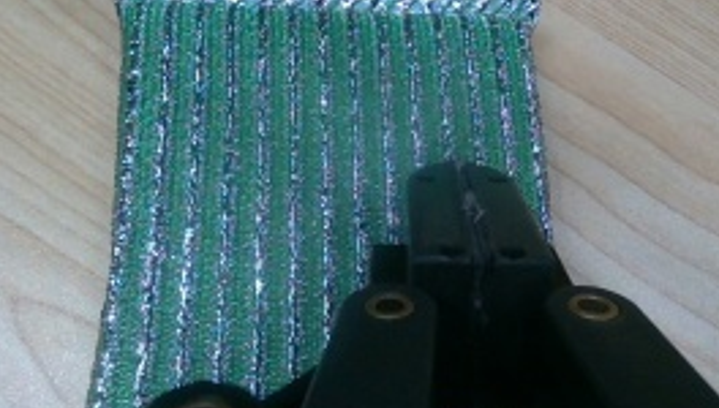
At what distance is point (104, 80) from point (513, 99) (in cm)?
9.1

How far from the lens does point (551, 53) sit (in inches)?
5.57

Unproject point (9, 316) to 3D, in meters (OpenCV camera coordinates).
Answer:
(-0.068, 0.022, 0.120)

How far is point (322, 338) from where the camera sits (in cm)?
10.3

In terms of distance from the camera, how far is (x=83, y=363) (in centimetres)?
11.8

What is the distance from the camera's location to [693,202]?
0.132 metres

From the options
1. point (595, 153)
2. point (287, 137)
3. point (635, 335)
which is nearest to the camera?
point (635, 335)

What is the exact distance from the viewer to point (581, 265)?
4.98 inches

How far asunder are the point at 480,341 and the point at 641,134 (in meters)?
0.084

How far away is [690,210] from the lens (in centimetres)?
13.1

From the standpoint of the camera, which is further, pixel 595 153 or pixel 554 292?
pixel 595 153

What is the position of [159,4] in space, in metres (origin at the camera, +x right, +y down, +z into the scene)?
(-0.046, -0.046, 0.138)

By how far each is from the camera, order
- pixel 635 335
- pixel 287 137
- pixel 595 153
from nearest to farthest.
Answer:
pixel 635 335 → pixel 287 137 → pixel 595 153

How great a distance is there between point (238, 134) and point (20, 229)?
51 millimetres

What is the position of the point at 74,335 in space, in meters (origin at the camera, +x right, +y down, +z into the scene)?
(-0.055, 0.026, 0.119)

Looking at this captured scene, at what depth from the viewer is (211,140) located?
11.4cm

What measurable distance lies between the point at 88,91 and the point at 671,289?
13.6cm

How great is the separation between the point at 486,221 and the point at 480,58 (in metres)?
0.054

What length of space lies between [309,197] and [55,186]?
56 mm

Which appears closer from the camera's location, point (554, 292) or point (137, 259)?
point (554, 292)

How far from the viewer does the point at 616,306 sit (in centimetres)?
7.2

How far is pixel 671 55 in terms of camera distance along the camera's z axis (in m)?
0.143
